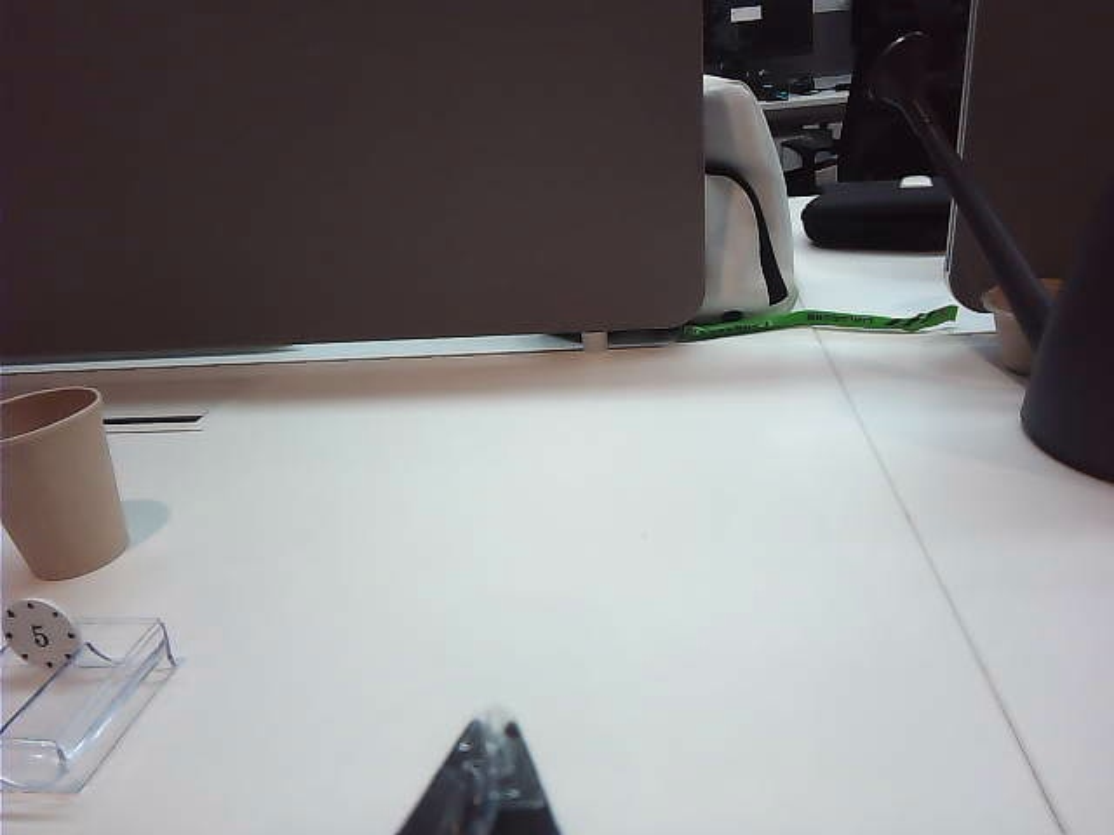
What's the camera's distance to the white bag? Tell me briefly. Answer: It's 0.728 m away.
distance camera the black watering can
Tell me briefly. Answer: 0.470 m or so.
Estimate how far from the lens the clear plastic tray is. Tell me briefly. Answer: Estimated at 0.347 m.
